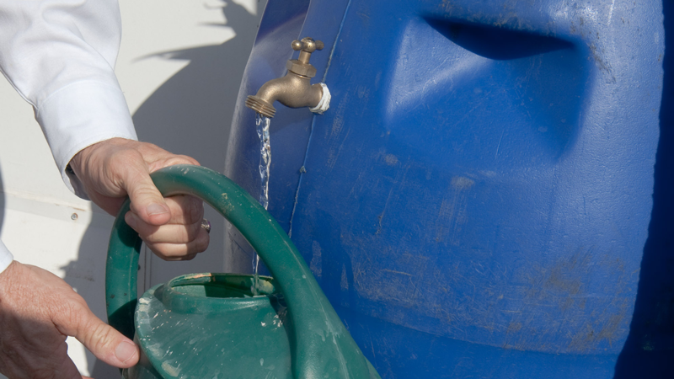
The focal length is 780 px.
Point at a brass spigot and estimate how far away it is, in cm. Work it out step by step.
Pixel: (293, 84)
Edges: (262, 114), (323, 46)
Apparent size = sqrt((323 - 262)^2 + (114 - 46)^2) = 91 px
Real size: about 7.8 cm
Distance = focal length * real size / apparent size = 780 * 7.8 / 91 = 66.9 cm
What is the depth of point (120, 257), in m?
0.638
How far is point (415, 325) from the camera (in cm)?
65.8
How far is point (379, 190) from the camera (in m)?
0.650
